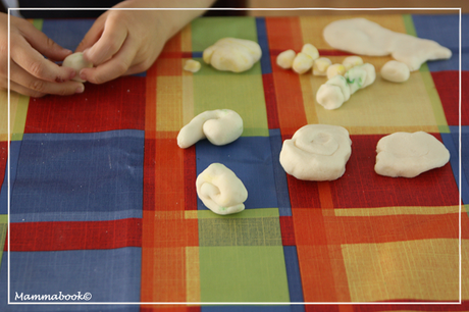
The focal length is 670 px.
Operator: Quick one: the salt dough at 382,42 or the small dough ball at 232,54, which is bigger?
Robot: The salt dough
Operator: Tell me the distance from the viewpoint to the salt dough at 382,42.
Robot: Around 0.832 metres
